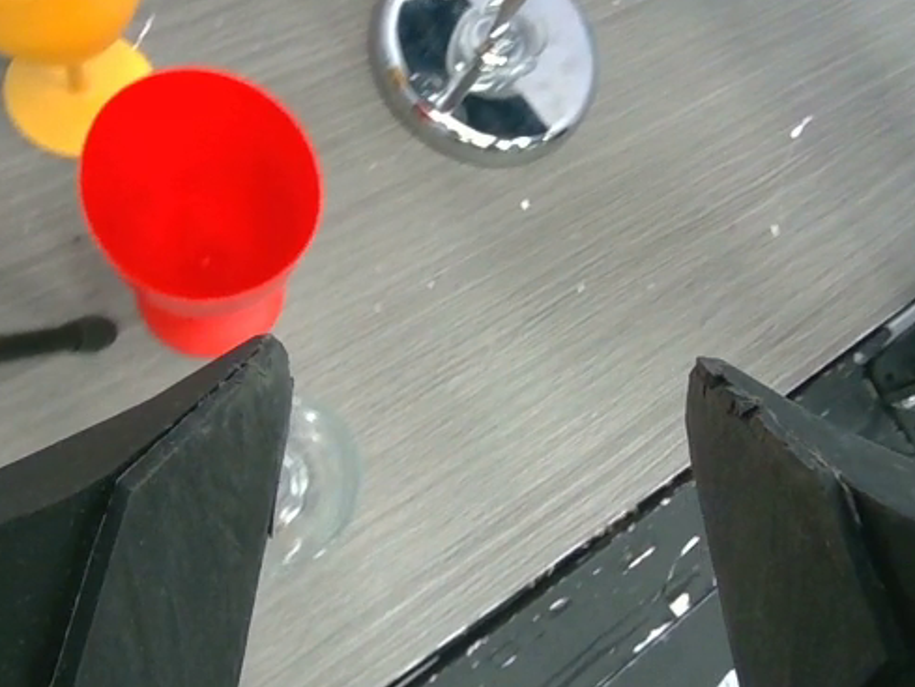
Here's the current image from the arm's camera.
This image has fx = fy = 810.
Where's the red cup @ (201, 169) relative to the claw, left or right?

left

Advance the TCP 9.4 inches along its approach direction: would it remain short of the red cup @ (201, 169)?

no

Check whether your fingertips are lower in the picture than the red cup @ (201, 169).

yes

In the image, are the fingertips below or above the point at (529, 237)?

below

